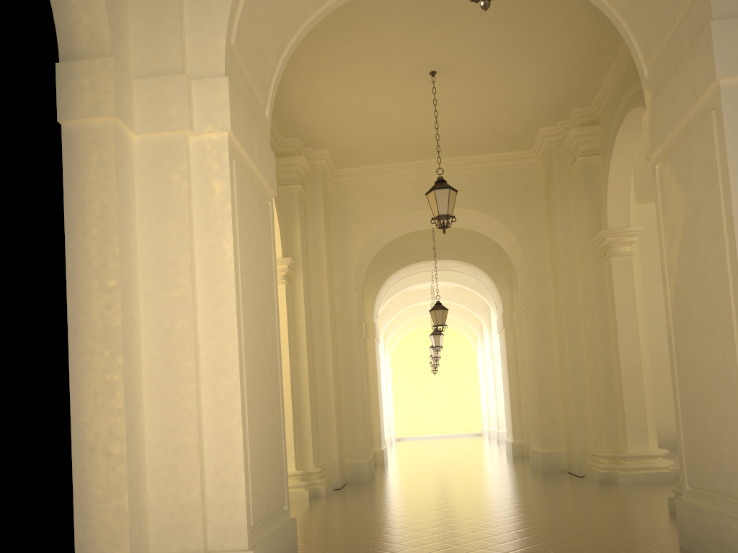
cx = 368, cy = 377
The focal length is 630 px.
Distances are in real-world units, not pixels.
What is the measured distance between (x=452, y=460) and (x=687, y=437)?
40.4 ft

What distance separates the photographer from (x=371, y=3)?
805 cm

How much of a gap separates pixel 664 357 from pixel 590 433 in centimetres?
670

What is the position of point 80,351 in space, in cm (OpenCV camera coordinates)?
(-202, -18, 441)

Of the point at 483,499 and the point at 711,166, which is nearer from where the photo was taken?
the point at 711,166

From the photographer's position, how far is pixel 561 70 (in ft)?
32.6

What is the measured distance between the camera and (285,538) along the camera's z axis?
5547mm

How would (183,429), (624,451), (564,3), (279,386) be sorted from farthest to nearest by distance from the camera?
(624,451) > (564,3) > (279,386) > (183,429)

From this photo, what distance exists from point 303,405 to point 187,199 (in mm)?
7001

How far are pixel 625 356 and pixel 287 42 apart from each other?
7.42 m

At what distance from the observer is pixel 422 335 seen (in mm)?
39831

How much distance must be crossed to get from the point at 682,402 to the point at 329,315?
7802mm

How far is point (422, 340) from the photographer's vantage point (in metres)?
39.8

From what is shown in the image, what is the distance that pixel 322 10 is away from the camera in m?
6.17

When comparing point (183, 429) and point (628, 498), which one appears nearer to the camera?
point (183, 429)

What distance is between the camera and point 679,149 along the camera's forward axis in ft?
17.2

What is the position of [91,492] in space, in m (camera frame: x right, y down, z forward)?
(-1.91, 0.79, 4.35)

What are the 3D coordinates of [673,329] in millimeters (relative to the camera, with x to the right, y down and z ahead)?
(2716, -426, 5630)

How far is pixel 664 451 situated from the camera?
35.1 ft

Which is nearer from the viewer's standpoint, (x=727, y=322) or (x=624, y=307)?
(x=727, y=322)

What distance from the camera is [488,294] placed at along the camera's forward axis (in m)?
22.7

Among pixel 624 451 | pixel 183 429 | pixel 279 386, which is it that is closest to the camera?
pixel 183 429

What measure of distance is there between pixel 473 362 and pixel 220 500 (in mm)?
35629
